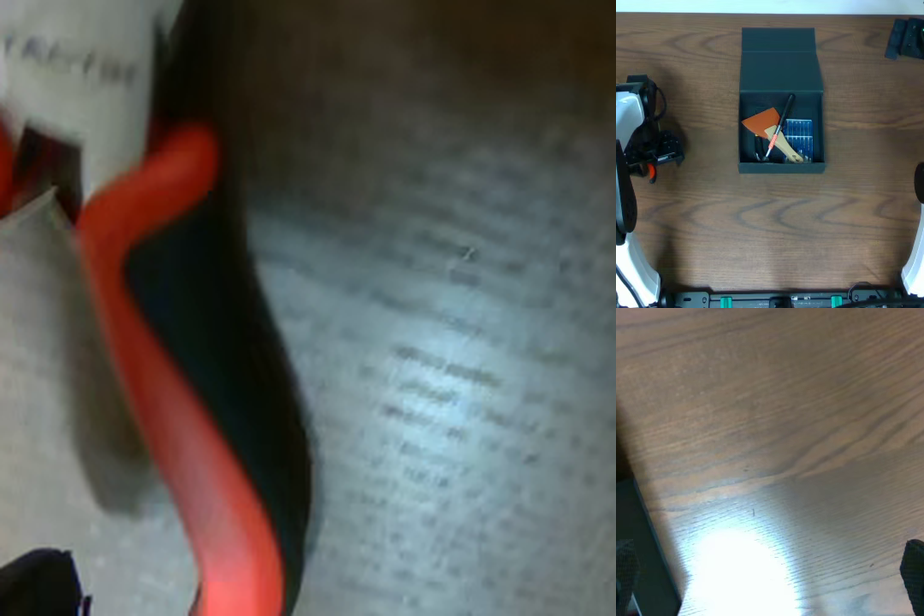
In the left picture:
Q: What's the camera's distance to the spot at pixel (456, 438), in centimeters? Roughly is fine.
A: About 9 cm.
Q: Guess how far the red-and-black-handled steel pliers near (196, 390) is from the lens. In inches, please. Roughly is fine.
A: I'd say 3 in.
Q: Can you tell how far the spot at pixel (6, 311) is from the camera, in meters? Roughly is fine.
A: I'd say 0.09 m.
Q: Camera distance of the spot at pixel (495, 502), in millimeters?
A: 96 mm, roughly.
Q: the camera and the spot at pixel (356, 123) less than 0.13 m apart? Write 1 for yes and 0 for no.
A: 1
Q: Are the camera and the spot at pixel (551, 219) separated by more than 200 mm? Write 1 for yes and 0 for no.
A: 0
